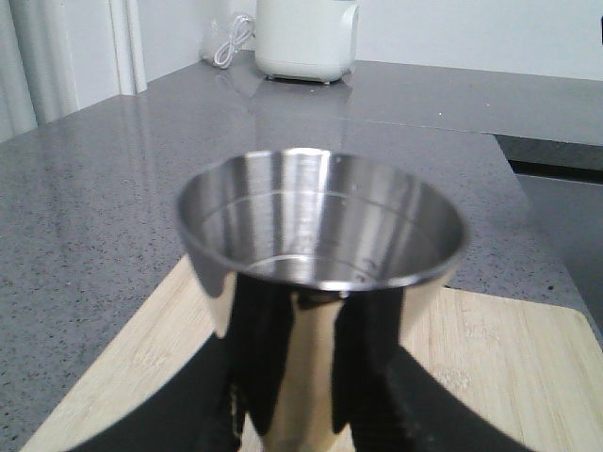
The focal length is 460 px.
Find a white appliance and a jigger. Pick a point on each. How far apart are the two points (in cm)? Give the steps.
White appliance: at (304, 37), depth ≈ 91.8 cm
Jigger: at (318, 249), depth ≈ 11.9 cm
Difference across the image ≈ 34.6 cm
Depth difference = 91.8 − 11.9 = 79.9 cm
Total distance = √(difference across the image² + depth difference²) = √(34.6² + 79.9²) = 87.1 cm
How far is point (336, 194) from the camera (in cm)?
11.2
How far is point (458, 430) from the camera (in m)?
0.063
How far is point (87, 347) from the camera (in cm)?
28.0
